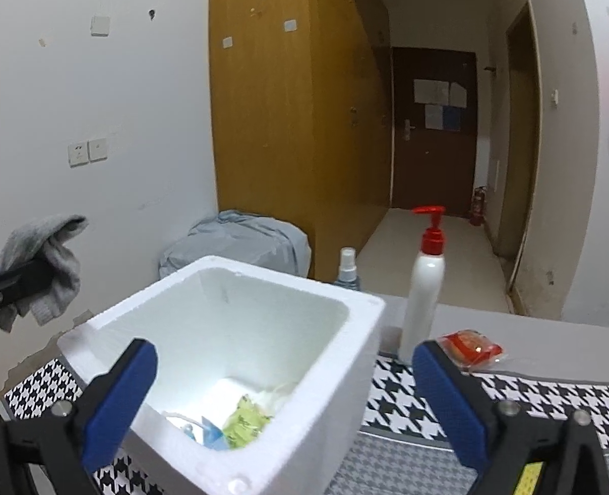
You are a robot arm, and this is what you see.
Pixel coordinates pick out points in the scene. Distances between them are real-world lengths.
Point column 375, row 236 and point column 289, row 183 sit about 164.9cm from each other.
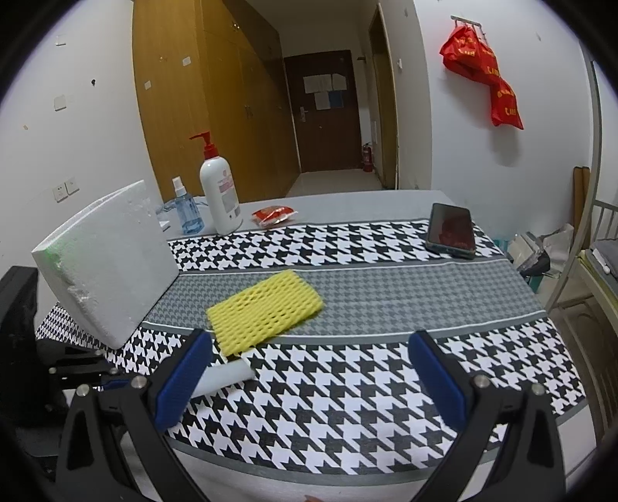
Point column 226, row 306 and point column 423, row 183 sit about 141.6cm from each other.
